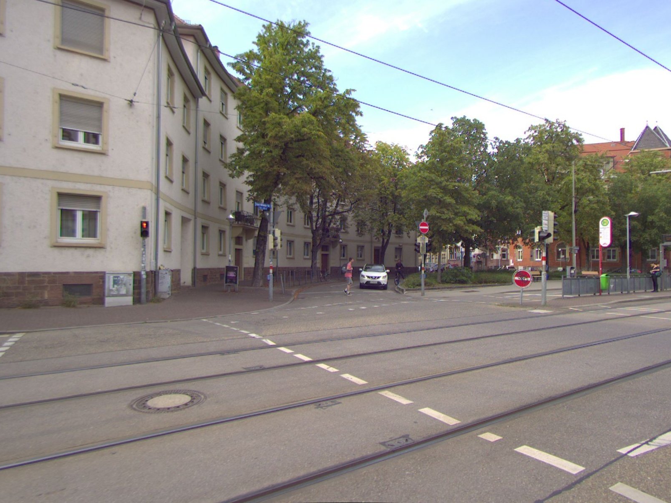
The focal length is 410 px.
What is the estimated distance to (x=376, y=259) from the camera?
172 ft

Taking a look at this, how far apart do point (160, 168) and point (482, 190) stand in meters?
25.3

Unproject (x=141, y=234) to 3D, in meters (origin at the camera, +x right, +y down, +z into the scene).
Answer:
(-6.57, -0.57, 14.32)

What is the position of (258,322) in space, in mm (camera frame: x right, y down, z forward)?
(-1927, 1722, 10399)

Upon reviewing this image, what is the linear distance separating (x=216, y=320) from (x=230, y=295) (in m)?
7.21

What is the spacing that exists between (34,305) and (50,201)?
3094mm

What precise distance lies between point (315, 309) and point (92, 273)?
7.39 meters

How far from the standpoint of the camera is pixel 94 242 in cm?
1383

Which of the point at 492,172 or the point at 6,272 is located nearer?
the point at 6,272

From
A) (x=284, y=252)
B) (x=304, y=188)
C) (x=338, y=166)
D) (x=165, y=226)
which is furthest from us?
(x=284, y=252)

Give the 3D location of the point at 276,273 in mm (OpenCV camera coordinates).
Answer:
(-4487, 1634, 31465)

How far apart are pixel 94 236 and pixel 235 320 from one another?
265 inches

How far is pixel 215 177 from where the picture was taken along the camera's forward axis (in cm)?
2711

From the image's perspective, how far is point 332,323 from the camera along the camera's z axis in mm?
9873

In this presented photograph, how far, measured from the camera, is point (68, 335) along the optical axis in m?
8.87

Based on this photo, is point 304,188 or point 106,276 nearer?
point 106,276

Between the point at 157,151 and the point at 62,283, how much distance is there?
6.03 meters

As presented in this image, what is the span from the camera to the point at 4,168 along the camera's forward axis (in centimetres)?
1270

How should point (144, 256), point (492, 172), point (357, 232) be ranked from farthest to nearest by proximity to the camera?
1. point (357, 232)
2. point (492, 172)
3. point (144, 256)

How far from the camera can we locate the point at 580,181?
38.5 m

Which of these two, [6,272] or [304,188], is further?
[304,188]

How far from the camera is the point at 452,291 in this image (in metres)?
23.0

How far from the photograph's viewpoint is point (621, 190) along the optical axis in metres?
44.6
